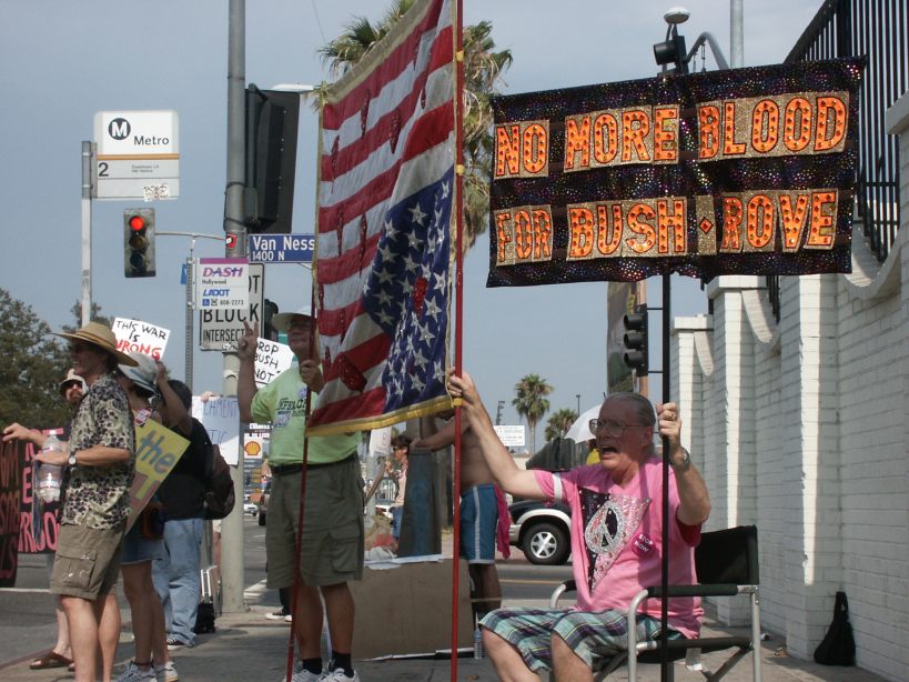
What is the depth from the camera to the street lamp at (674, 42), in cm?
1291.8
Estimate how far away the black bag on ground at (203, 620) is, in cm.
1992.1
